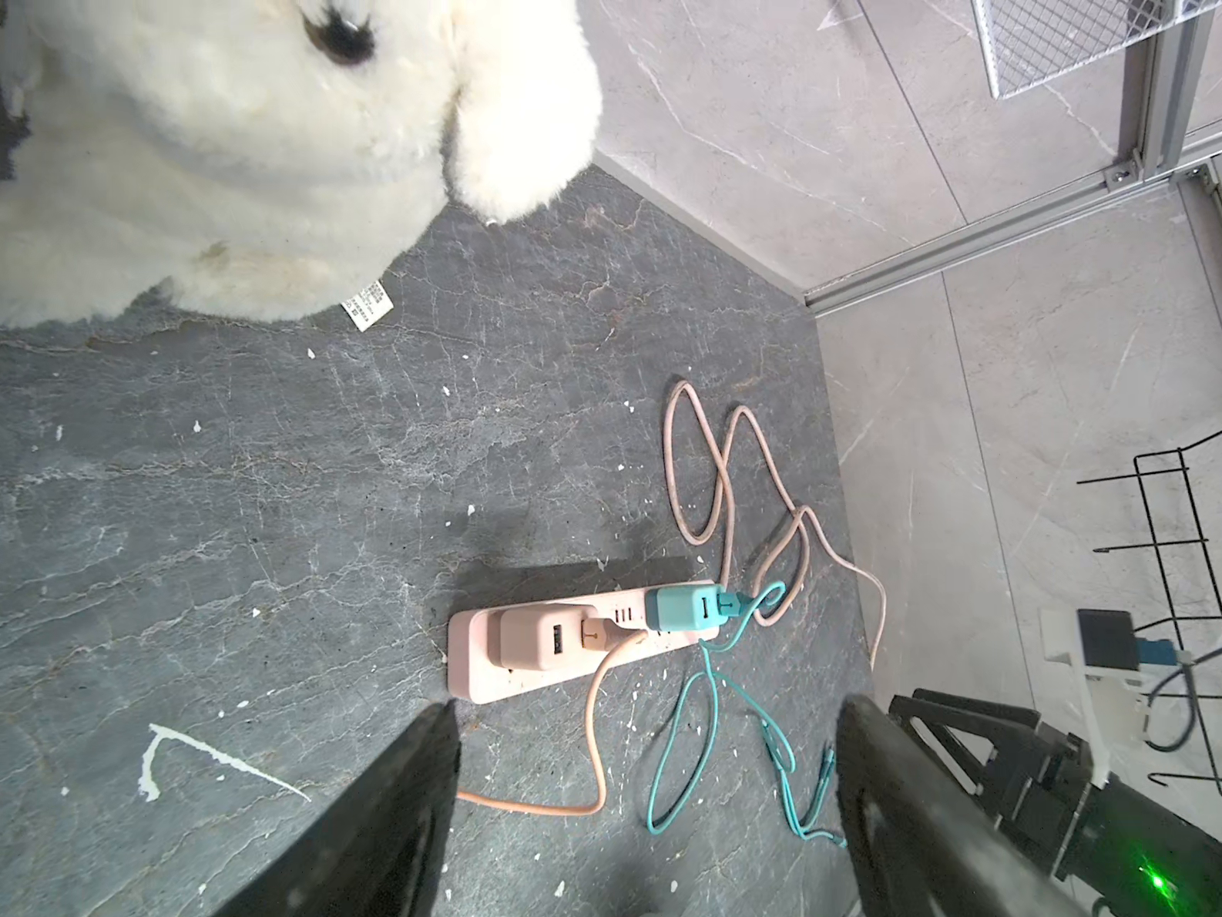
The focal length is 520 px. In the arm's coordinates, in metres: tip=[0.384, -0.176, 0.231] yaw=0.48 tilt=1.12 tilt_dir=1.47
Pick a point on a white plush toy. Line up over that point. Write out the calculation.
White plush toy: at (229, 152)
Spot straight below the gripper: (284, 693)
Error right in the image ≈ -0.079 m
Error up in the image ≈ 0.111 m
Image right, in the arm's axes = (cos(yaw), sin(yaw)) = (cos(0.48), sin(0.48)) = (0.887, 0.462)
Image up, in the arm's axes = (-sin(yaw), cos(yaw)) = (-0.462, 0.887)
Move = error right × image right + error up × image up = -0.079 × (0.887, 0.462) + 0.111 × (-0.462, 0.887) = (-0.121, 0.062) m
Target = tip + move = (0.384, -0.176) + (-0.121, 0.062) = (0.263, -0.114) m
Length of the move = √((-0.121)² + 0.062²) = 0.136 m
Lined up already (within 0.02 m)? 0.136 ≥ 0.02, so no
